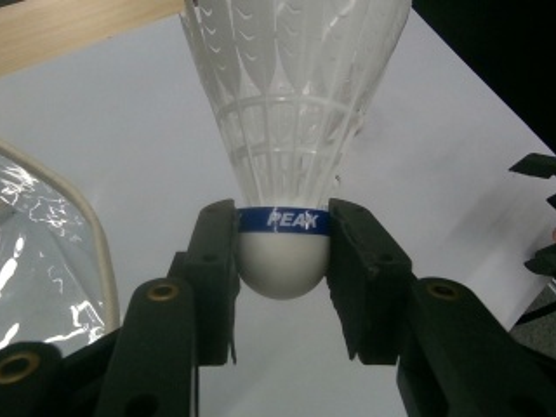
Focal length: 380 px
**Question:** Range to the surface at x=360, y=32? (in millimeters) Digits only.
**Answer:** 78

**Question:** Compare the depth of the surface at x=525, y=301 and the surface at x=322, y=21. Which is farther?
**Answer:** surface at x=525, y=301

**Question:** what is distance of the surface at x=59, y=51 to the camera
(in millimeters) Digits only.
**Answer:** 370

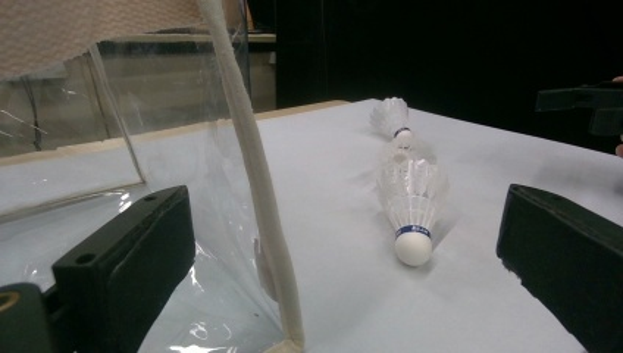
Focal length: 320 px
**Question:** Range to the surface at x=290, y=250? (in millimeters) Digits only.
**Answer:** 244

**Question:** Compare the depth of the surface at x=526, y=294 and the surface at x=604, y=119. Which is farther?
**Answer:** surface at x=604, y=119

**Question:** what is distance of the surface at x=232, y=321 to the camera
(in millimeters) Digits only.
**Answer:** 184

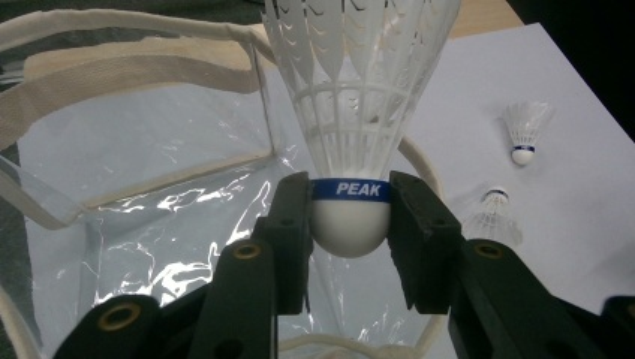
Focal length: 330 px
**Question:** Range to the surface at x=297, y=244? (in millimeters) Digits only.
**Answer:** 73

**Question:** Compare the depth of the surface at x=433, y=284 and the surface at x=38, y=216. Which is farther?
**Answer:** surface at x=38, y=216

**Question:** what is distance of the surface at x=175, y=256 to the camera
(in millimeters) Digits only.
**Answer:** 322

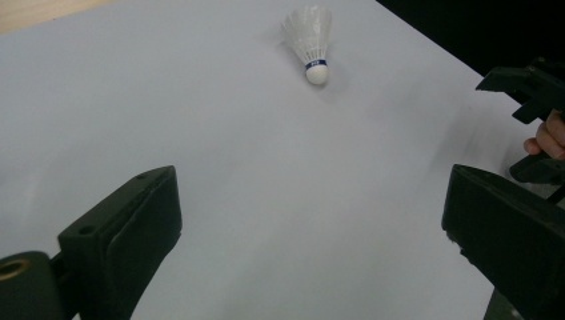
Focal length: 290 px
**Question:** Range to the surface at x=469, y=286? (in millimeters) Digits only.
**Answer:** 270

**Question:** Compare the depth of the surface at x=388, y=102 and the surface at x=537, y=104. Which is farther?
**Answer:** surface at x=388, y=102

**Question:** what is distance of the surface at x=232, y=232 to the camera
(in millimeters) Digits only.
**Answer:** 239

